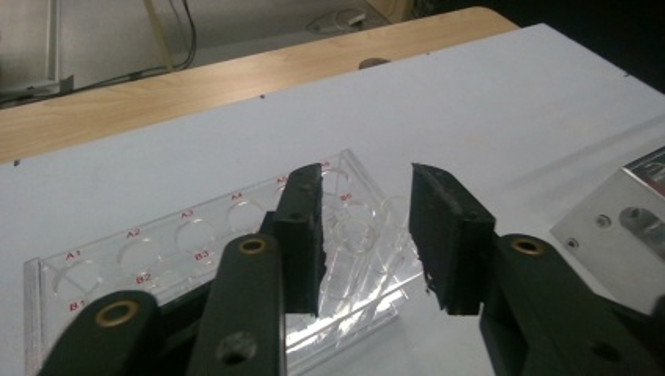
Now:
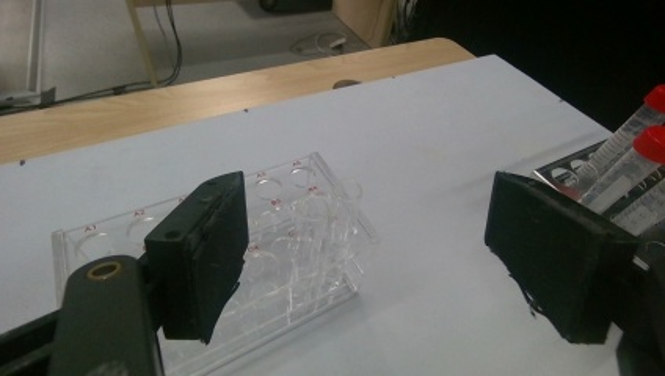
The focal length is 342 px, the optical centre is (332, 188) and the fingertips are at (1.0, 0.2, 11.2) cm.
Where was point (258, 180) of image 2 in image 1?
[278, 187]
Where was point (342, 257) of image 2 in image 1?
[386, 284]
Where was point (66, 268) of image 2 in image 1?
[40, 308]
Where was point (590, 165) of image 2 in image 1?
out of view
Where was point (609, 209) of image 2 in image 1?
out of view
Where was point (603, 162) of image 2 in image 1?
out of view
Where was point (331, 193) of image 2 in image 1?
[368, 202]
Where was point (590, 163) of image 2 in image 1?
out of view
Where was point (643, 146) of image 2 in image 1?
out of view
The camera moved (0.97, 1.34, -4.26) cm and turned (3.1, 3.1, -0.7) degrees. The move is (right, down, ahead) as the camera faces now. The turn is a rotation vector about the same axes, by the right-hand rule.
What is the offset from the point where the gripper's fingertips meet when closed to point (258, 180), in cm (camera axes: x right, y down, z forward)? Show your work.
In image 1: (278, 187)
Lens distortion: small
With the camera's turn undone = (278, 187) rotated by (-3.1, -3.1, 0.7) degrees = (259, 205)
Disparity in y = 205 − 180 = 25 px
Pixels from centre = 205 − 188 = 17 px
Depth = (focal length × move down − pixels from centre × move ahead) / disparity = (342 × 1.34 − 17 × (-4.26)) / 25 = (458.28 − (-72.42)) / 25 = 530.7 / 25 = 21.2 cm
Right of the camera = (x − centre x) × depth / focal length = (258 − 332) × 21.2 / 342 = -4.6 cm
Down from the camera = (y − centre y) × depth / focal length = (180 − 188) × 21.2 / 342 = -0.5 cm
From the fingertips = (right, down, depth) − fingertips = (-4.6, -0.5, 21.2) − (1.0, 0.2, 11.2) = (-5.6, -0.7, 10.0) cm
Would closing now pinch that exact spot? no
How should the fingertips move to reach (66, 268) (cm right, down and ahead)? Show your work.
In image 1: (40, 308)
Lens distortion: small
With the camera's turn undone = (40, 308) rotated by (-3.1, -3.1, 0.7) degrees = (-2, 332)
Disparity in x = -2 − 66 = -68 px
Pixels from centre = -2 − 332 = -334 px
Depth = (focal length × move right − pixels from centre × move ahead) / disparity = (342 × 0.97 − (-334) × (-4.26)) / (-68) = (331.74 − 1422.84) / (-68) = -1091.1 / (-68) = 16.0 cm
Right of the camera ≈ -12.6 cm
Down from the camera ≈ 3.8 cm
From the fingertips = (right, down, depth) − fingertips = (-12.6, 3.8, 16.0) − (1.0, 0.2, 11.2) = (-13.6, 3.6, 4.8) cm
Would closing now pinch that exact spot? no
